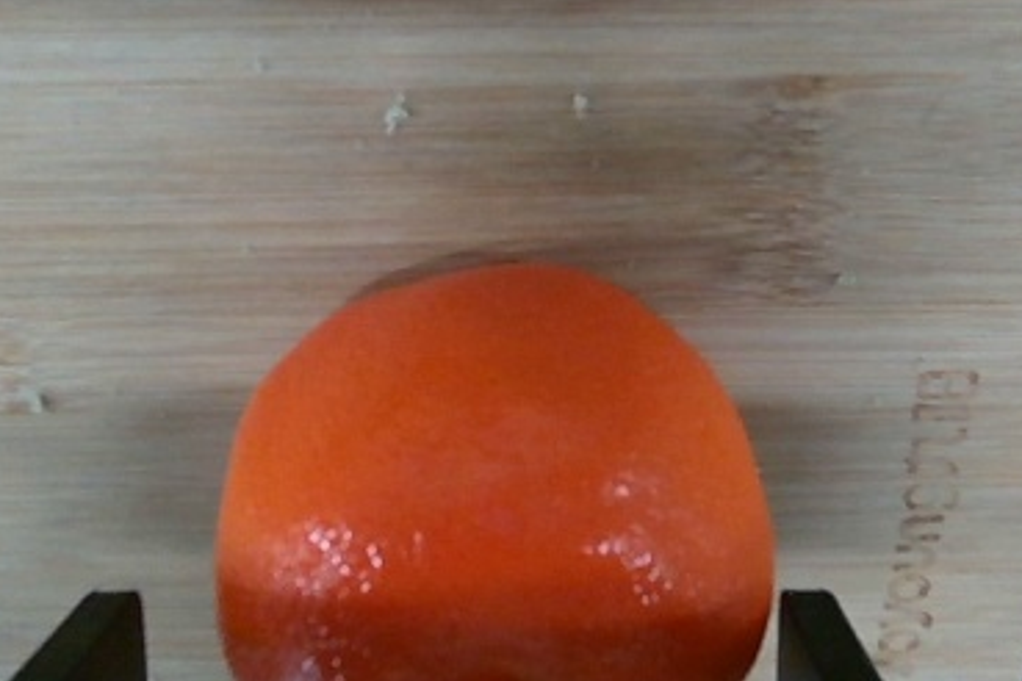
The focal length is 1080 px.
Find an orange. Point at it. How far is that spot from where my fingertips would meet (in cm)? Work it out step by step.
Where the fingertips would meet: at (464, 614), depth ≈ 16.4 cm
Orange: at (497, 549), depth ≈ 11.8 cm
Forward = object depth - fingertip depth = 11.8 - 16.4 = -4.6 cm
Right of the fingertips ≈ 0.6 cm
Down from the fingertips ≈ -2.5 cm
Total distance = √(forward² + right² + down²) = √((-4.6)² + 0.6² + (-2.5)²) = 5.3 cm
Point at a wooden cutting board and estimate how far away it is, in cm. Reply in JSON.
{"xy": [34, 114], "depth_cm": 15.2}
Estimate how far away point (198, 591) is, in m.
0.190
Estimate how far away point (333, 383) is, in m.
0.136
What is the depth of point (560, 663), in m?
0.120
